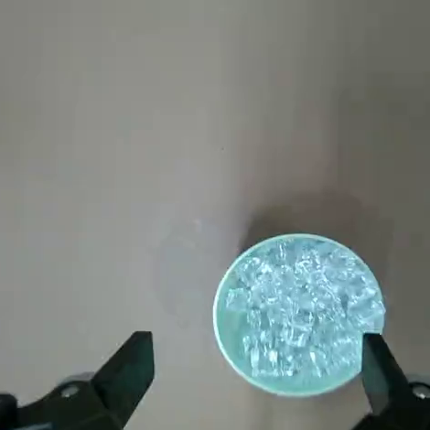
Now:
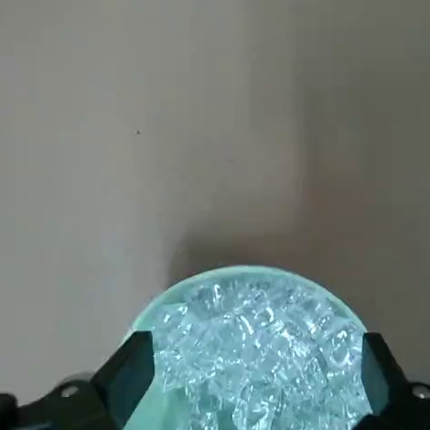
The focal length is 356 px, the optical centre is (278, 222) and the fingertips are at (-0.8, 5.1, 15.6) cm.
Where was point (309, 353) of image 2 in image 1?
[338, 292]
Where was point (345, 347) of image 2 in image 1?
[362, 287]
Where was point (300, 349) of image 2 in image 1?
[333, 290]
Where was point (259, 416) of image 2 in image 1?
[301, 336]
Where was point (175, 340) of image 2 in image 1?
[254, 282]
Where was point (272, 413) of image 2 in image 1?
[310, 334]
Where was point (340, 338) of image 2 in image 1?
[360, 281]
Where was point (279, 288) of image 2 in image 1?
[323, 248]
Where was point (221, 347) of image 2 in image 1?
[281, 289]
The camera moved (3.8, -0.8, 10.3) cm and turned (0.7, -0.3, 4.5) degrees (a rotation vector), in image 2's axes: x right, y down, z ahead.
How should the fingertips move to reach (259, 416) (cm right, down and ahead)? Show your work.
Same point in image 1: (301, 336)
Lens distortion: small
With the camera's turn undone = (301, 336) rotated by (-0.7, 0.3, -4.5) degrees = (312, 339)
Shift in y = 339 - 416 = -77 px
Pixels from centre = 339 - 222 = 117 px
Depth = (focal length * move down - pixels from centre * move ahead) / shift = (356 * (-0.8) - 117 * 10.3) / (-77) = (-284.8 - 1205.1) / (-77) = -1489.9 / (-77) = 19.3 cm
Right of the camera = (x - centre x) * depth / focal length = (259 - 278) * 19.3 / 356 = -1.0 cm
Down from the camera = (y - centre y) * depth / focal length = (416 - 222) * 19.3 / 356 = 10.5 cm
From the fingertips = (right, down, depth) - fingertips = (-1.0, 10.5, 19.3) - (-0.8, 5.1, 15.6) = (-0.2, 5.4, 3.7) cm
Would closing now pinch that exact spot? no
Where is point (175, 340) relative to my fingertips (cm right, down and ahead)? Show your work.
Same point in image 1: (254, 282)
Lens distortion: small
With the camera's turn undone = (254, 282) rotated by (-0.7, 0.3, -4.5) degrees = (261, 288)
Shift in x = 261 - 175 = 86 px
Pixels from centre = 261 - 278 = -17 px
Depth = (focal length * move right - pixels from centre * move ahead) / shift = (356 * 3.8 - (-17) * 10.3) / 86 = (1352.8 - (-175.1)) / 86 = 1527.9 / 86 = 17.8 cm
Right of the camera = (x - centre x) * depth / focal length = (175 - 278) * 17.8 / 356 = -5.2 cm
Down from the camera = (y - centre y) * depth / focal length = (340 - 222) * 17.8 / 356 = 5.9 cm
From the fingertips = (right, down, depth) - fingertips = (-5.2, 5.9, 17.8) - (-0.8, 5.1, 15.6) = (-4.4, 0.8, 2.2) cm
Would closing now pinch that exact spot? no
